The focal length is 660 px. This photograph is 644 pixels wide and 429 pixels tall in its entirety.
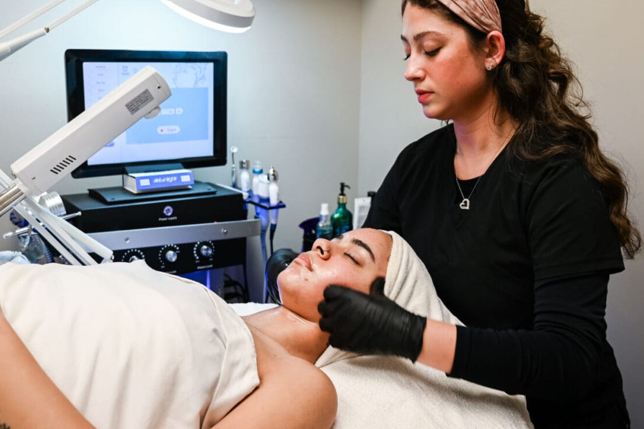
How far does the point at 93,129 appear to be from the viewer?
122 centimetres

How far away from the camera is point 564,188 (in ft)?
3.87

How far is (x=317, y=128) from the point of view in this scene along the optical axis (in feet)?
8.33

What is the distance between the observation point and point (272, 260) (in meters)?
1.71

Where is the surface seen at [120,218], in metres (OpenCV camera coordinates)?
(-0.55, 0.01, 1.81)

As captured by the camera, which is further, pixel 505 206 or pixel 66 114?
pixel 66 114

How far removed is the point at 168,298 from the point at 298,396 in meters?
0.24

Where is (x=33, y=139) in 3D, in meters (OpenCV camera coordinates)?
(-0.86, -0.22, 1.98)

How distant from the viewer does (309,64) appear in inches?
97.0

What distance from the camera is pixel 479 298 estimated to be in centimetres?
132

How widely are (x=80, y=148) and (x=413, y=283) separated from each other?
0.67 metres

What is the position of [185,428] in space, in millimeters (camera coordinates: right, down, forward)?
(-188, 294, 925)

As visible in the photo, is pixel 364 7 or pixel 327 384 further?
pixel 364 7

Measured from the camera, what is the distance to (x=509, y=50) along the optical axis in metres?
1.34

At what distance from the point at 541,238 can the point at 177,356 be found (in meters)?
0.66

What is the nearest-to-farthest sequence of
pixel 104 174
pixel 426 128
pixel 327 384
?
pixel 327 384 < pixel 104 174 < pixel 426 128

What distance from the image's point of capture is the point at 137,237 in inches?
70.9

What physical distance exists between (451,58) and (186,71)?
0.93 meters

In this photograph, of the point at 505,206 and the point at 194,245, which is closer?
the point at 505,206

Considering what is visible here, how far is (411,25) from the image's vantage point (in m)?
1.35

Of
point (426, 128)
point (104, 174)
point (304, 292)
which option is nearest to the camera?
point (304, 292)

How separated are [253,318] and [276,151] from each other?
4.02 feet

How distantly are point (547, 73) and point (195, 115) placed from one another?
1.07 m
